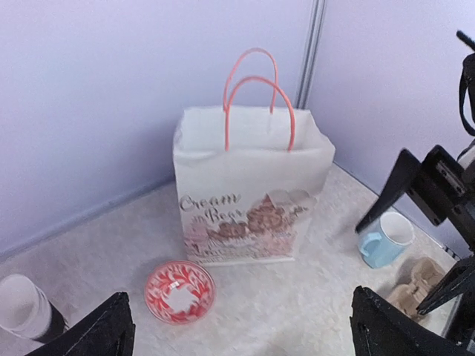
### How wide is the white paper bag, so I know how far to open the claw in cm? A rough figure will do. Tell me briefly.
20 centimeters wide.

### Tell me the distance from the camera to the cup @ [384, 240]. Use cm. A rough figure will do. Answer in a sentence.
It's 43 centimeters away.

### distance from the red-patterned bowl @ [180, 289] to the cup @ [384, 240] in cm? A rough figure will do. Answer in a sentence.
I get 38 centimeters.

